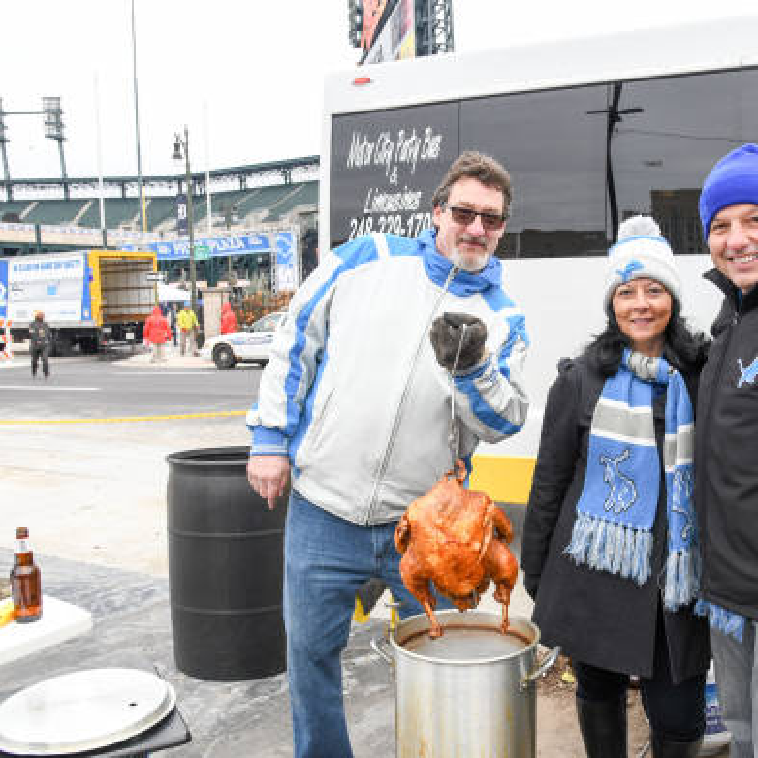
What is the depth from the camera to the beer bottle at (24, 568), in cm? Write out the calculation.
Edge pixels: (22, 527), (27, 622)
Real size parallel to the image plane ≈ 29.5 cm
Apparent size = sqrt((27 - 22)^2 + (622 - 527)^2) = 95 px
Focal length ≈ 800 px
Depth = focal length * real size / apparent size = 800 * 29.5 / 95 = 248.4 cm
